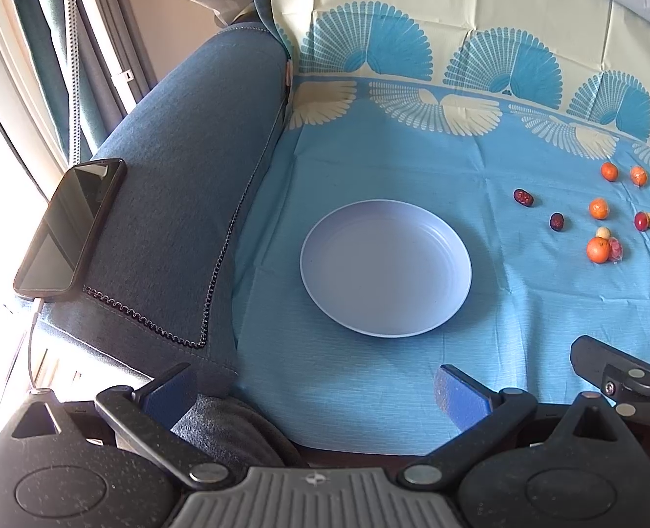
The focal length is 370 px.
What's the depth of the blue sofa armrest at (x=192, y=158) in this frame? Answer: Maybe 38.0 cm.
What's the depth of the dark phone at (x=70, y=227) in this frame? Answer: Maybe 27.5 cm.
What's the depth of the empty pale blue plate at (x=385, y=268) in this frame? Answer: Maybe 43.3 cm.
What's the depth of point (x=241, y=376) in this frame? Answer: Maybe 35.0 cm.
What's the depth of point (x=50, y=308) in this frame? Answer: Maybe 23.5 cm.
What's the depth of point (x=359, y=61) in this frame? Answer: Maybe 65.1 cm.
